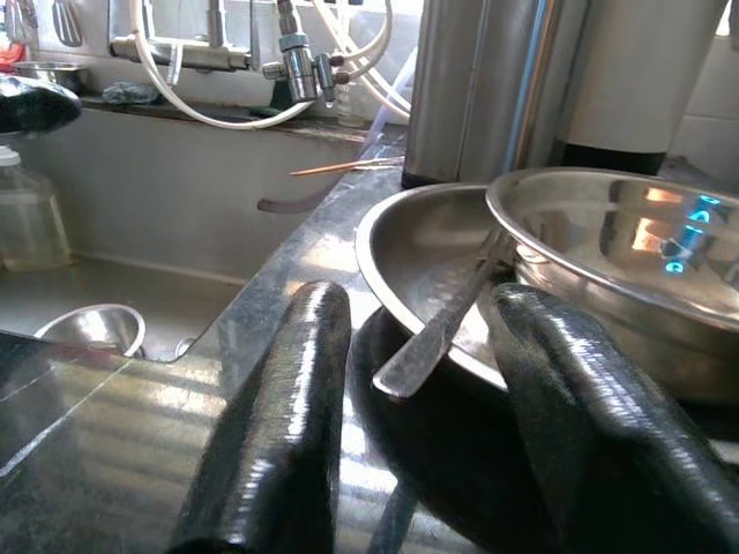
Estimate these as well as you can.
What's the extra depth of point [398, 74] beyond point [437, 342] in inches? Leave out the unit. Answer: 17.1
From the camera, how far is the fork handle at [445, 329] in inches? Leave out the unit. Answer: 4.6
Note to self: check how much farther point [673, 72] is from the camera than point [711, 341]. [inches] Leave out the unit. Answer: 9.5
